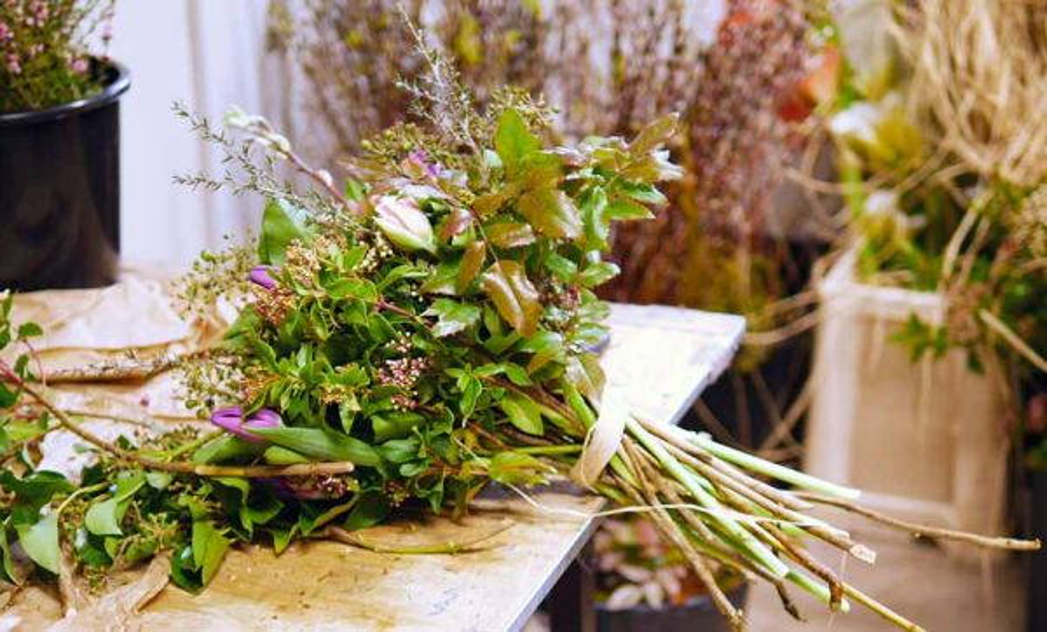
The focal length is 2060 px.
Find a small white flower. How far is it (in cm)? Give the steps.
Location: (403, 224)
Endpoints: (374, 199), (435, 250)
Span in the image = √((435 - 374)² + (250 - 199)²) = 80 px
True span ≈ 5.6 cm
Depth = focal length × true span / span in the image = 2060 × 5.6 / 80 = 144.2 cm
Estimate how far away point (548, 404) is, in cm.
150.8
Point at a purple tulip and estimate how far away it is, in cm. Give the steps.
Location: (241, 425)
Endpoints: (212, 419), (281, 423)
Span in the image = √((281 - 212)² + (423 - 419)²) = 69 px
True span ≈ 4.9 cm
Depth = focal length × true span / span in the image = 2060 × 4.9 / 69 = 146.3 cm
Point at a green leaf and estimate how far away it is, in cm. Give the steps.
Location: (321, 444)
Endpoints: (252, 430), (377, 456)
Span in the image = √((377 - 252)² + (456 - 430)²) = 128 px
True span ≈ 8.9 cm
Depth = focal length × true span / span in the image = 2060 × 8.9 / 128 = 143.2 cm
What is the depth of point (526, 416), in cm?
148.4
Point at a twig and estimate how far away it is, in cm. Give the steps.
Location: (923, 528)
Endpoints: (796, 494), (1039, 549)
Span in the image = √((1039 - 796)² + (549 - 494)²) = 249 px
True span ≈ 17.7 cm
Depth = focal length × true span / span in the image = 2060 × 17.7 / 249 = 146.4 cm
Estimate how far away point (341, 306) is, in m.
1.448
